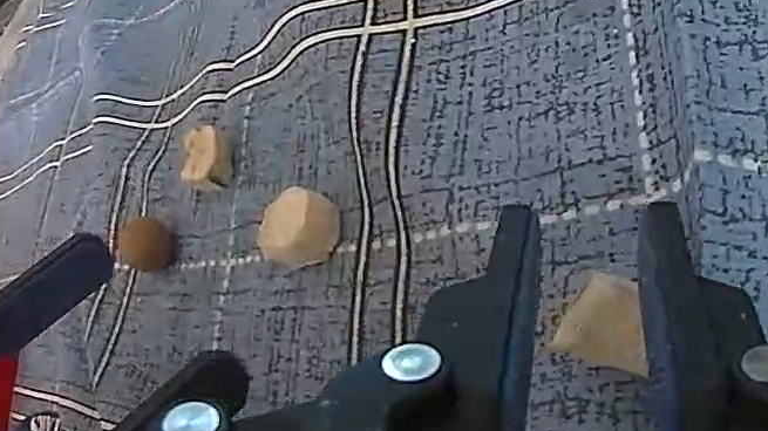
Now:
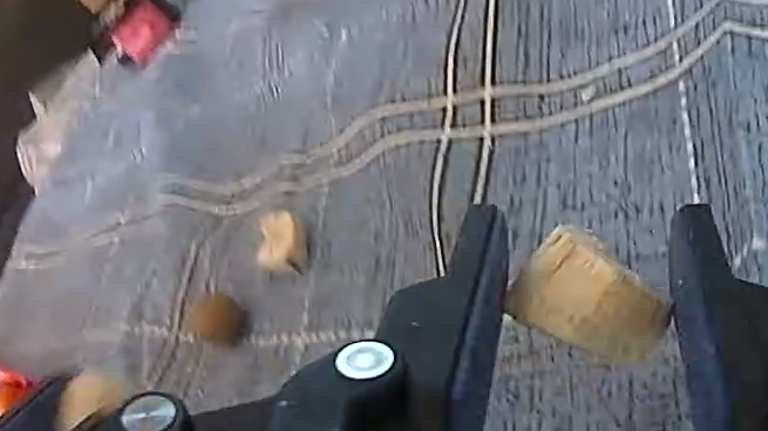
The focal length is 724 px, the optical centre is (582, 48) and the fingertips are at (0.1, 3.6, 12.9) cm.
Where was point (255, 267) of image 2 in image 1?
[182, 185]
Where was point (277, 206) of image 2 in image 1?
[202, 118]
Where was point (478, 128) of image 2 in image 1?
[401, 21]
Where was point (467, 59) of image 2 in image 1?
out of view
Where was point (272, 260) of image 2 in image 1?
[197, 177]
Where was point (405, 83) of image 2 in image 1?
out of view
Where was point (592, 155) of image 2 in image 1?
[521, 47]
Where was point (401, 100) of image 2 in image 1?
out of view
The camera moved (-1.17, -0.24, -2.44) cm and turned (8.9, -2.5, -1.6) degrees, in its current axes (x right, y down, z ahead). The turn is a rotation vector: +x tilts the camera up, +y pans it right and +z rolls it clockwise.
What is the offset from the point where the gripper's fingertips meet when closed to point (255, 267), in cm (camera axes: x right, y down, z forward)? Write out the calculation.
Match in image 1: (182, 185)
Lens distortion: too large to triangulate
Depth: about 27.2 cm
Right of the camera: about -13.7 cm
Down from the camera: about 9.2 cm
Offset = (right, down, depth) - fingertips = (-13.7, 9.2, 27.2) - (0.1, 3.6, 12.9) = (-13.8, 5.6, 14.3) cm
Between the fingers? no
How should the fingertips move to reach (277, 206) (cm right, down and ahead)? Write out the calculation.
Match in image 1: (202, 118)
Lens distortion: too large to triangulate
Depth: about 29.0 cm
Right of the camera: about -13.3 cm
Down from the camera: about 6.9 cm
Offset = (right, down, depth) - fingertips = (-13.3, 6.9, 29.0) - (0.1, 3.6, 12.9) = (-13.4, 3.3, 16.1) cm
Between the fingers? no
